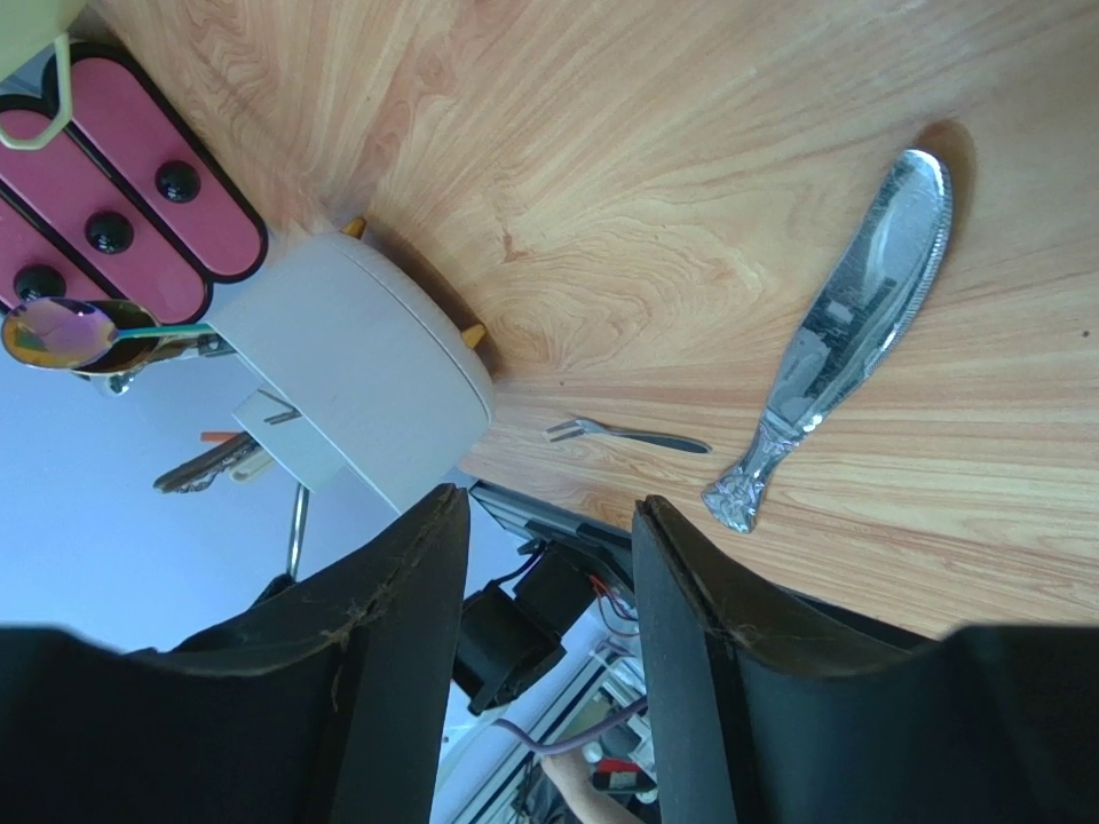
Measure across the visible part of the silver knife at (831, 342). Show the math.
Actual span ≈ 2.0 cm
Edge pixels: (801, 324), (876, 368)
Span in pixels = sqrt((876 - 801)^2 + (368 - 324)^2) = 87 px
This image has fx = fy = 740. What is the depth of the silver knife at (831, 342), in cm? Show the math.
Distance = focal length * actual span / span in pixels = 740 * 2.0 / 87 = 17.0 cm
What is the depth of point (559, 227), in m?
0.241
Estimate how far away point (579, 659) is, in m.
1.015
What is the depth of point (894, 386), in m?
0.178
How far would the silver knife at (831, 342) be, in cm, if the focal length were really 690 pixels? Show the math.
Distance = focal length * actual span / span in pixels = 690 * 2.0 / 87 = 15.9 cm
